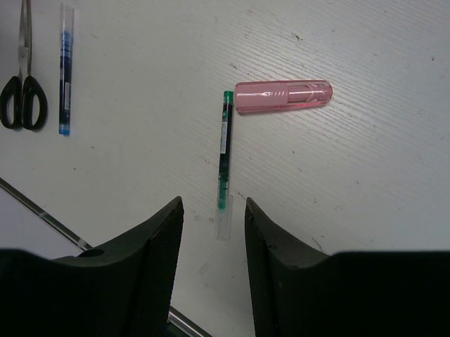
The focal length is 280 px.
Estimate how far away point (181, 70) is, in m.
0.27
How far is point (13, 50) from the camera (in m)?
0.33
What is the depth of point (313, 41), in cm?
24.1
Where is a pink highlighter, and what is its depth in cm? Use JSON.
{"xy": [272, 95], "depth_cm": 24.2}
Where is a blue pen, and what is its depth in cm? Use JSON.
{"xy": [66, 10], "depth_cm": 30.3}
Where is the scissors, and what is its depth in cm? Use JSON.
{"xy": [21, 94], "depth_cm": 32.4}
